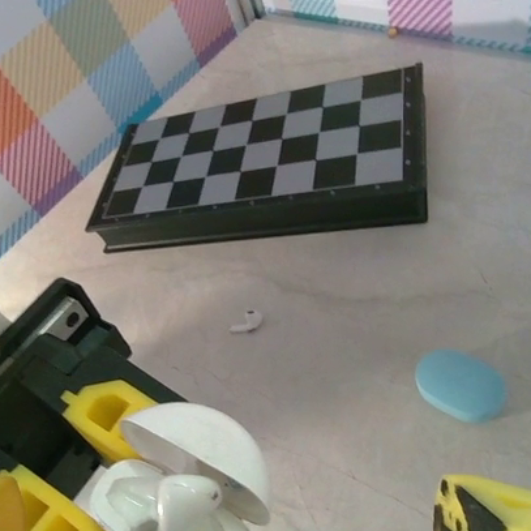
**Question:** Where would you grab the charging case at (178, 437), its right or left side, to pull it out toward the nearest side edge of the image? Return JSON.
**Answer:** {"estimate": "left"}

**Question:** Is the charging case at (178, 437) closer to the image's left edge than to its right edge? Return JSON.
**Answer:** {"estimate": "yes"}

